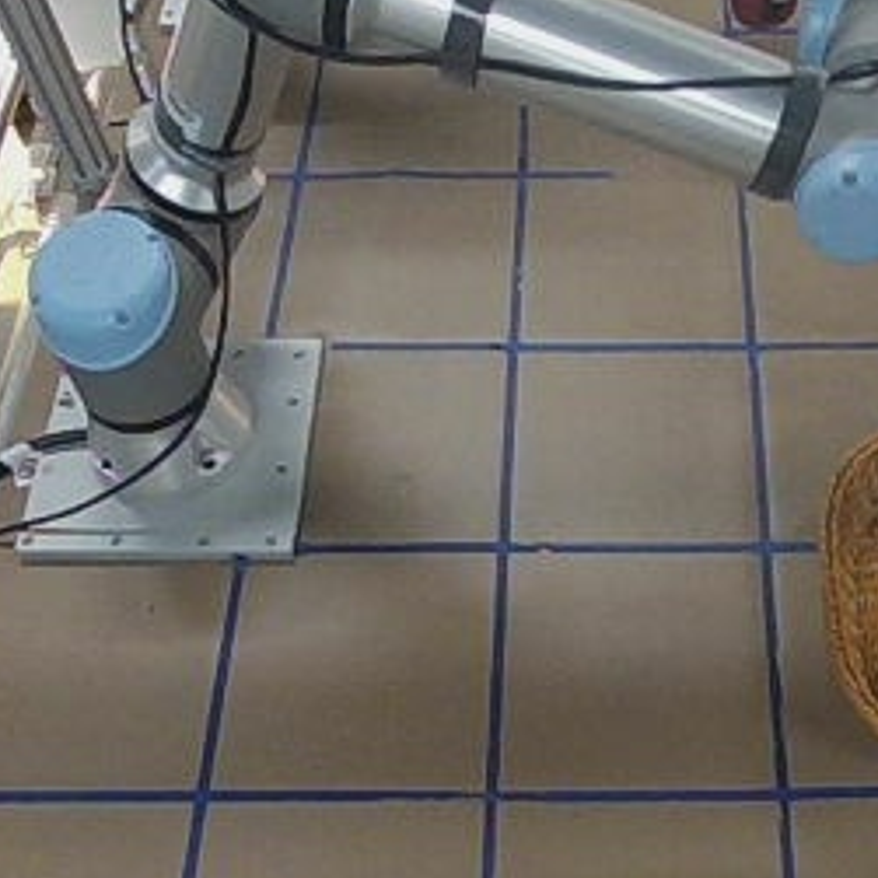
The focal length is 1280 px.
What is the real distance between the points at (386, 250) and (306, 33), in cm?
63.5
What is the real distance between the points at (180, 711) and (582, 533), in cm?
38.8
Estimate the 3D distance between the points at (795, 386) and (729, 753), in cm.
40.1
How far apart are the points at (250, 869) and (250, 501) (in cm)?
35.2
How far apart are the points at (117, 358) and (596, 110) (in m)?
0.50
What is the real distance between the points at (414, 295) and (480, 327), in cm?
8.7
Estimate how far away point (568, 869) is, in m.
1.03
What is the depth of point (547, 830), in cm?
105.3
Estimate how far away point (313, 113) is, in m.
1.48
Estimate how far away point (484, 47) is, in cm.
73.7
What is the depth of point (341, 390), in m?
1.28
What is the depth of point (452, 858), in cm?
103.8
